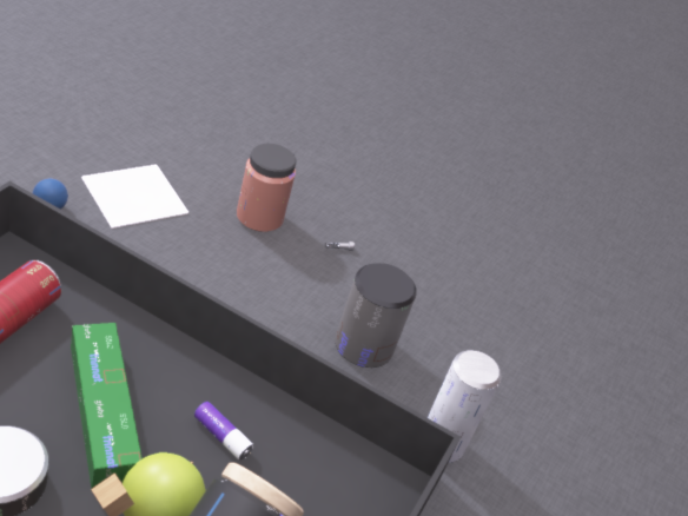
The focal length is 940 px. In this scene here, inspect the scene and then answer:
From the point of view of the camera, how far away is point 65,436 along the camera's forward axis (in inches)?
37.94

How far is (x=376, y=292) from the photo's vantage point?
1.07 m

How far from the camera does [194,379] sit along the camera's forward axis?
105.6cm

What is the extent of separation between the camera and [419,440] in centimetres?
101.0

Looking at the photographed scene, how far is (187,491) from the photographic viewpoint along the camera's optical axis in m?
0.87

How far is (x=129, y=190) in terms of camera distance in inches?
49.95

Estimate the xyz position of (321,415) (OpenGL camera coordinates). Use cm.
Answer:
(-2.5, -17.5, -106.0)

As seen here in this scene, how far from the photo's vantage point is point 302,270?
1.24 meters

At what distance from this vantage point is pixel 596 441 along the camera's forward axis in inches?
44.55

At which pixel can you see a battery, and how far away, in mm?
(223, 430), 990 mm

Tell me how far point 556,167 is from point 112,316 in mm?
817

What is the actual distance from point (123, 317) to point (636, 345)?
681 millimetres

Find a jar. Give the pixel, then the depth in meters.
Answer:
[266,187], 1.218 meters

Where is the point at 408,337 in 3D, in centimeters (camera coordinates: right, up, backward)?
(8.1, -10.0, -118.8)
